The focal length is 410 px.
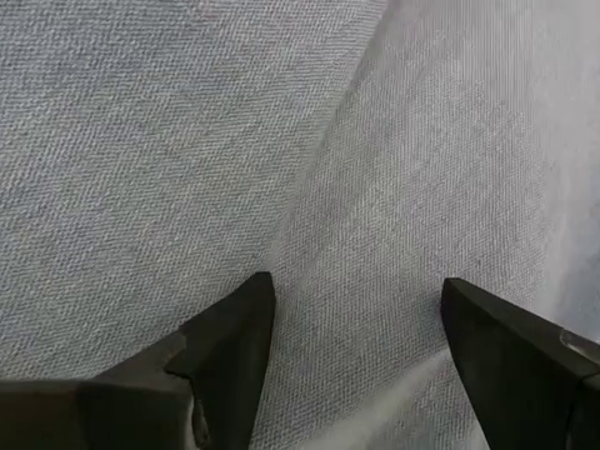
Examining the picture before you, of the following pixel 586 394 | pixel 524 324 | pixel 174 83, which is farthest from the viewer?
pixel 174 83

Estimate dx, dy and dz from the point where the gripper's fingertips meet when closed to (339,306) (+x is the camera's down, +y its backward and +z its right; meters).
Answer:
(0.003, -0.005, -0.004)

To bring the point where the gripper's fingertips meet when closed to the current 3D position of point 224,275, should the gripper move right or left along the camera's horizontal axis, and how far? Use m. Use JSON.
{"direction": "left", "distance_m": 0.035}

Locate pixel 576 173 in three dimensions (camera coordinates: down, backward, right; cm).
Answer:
(-1.8, -13.2, 9.4)

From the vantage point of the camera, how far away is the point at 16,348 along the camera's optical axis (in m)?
0.095

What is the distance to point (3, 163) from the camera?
0.316ft

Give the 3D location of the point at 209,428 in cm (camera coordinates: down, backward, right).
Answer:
(3.3, -6.5, -1.5)

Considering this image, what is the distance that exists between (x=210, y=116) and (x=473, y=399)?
9.2cm

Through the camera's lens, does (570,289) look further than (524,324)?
Yes

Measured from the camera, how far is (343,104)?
0.115m

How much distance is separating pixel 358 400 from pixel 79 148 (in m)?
0.098

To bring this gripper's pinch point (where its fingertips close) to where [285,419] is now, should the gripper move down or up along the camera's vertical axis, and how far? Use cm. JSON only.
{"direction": "down", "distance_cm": 3.2}

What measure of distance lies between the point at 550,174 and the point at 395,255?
0.062 meters

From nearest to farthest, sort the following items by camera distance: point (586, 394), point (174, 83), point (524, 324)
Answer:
point (586, 394) < point (524, 324) < point (174, 83)

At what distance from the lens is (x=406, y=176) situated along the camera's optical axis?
119 mm

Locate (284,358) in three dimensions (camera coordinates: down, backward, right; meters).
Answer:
(0.036, -0.109, -0.004)

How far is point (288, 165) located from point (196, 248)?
0.033 metres

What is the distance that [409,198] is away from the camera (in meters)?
0.119

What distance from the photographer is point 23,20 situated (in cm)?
9.8

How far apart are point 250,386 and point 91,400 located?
5.3 centimetres

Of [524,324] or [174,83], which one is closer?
[524,324]

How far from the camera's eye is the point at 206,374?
0.209 feet

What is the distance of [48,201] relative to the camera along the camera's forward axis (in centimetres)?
9.8

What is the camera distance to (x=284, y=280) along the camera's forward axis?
0.110 m

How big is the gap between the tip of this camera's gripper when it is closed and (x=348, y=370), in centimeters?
2.1

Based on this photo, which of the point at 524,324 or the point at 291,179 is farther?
the point at 291,179

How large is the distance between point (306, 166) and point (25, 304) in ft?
0.250
